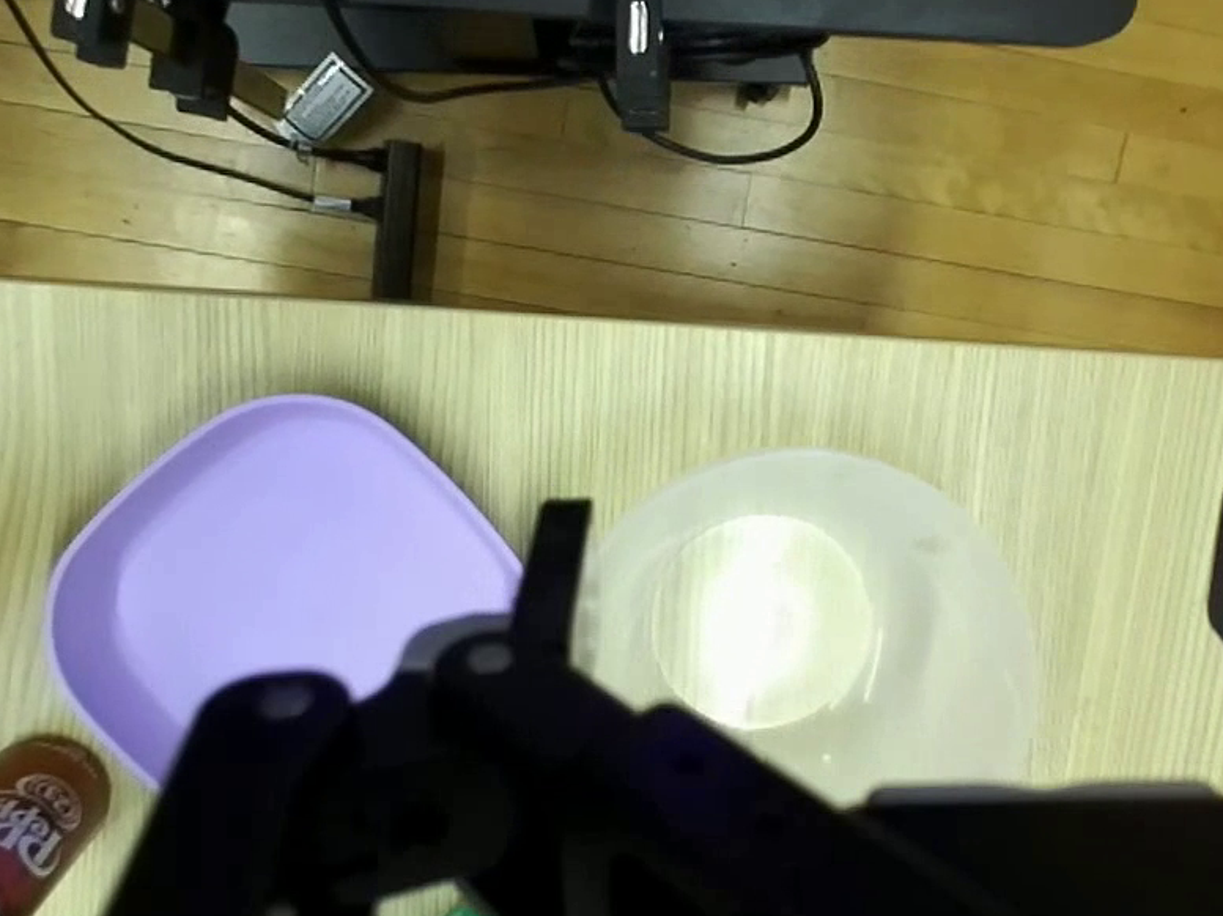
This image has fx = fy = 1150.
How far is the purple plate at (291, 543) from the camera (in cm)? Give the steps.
True span ≈ 18.3 cm
Edges: (70, 696), (435, 466)
Apparent span = sqrt((435 - 70)^2 + (696 - 466)^2) = 431 px
Distance from the camera = focal length * true span / apparent span = 1150 * 18.3 / 431 = 48.8 cm
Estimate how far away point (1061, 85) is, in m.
1.25
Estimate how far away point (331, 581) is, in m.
0.52
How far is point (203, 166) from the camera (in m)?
1.19
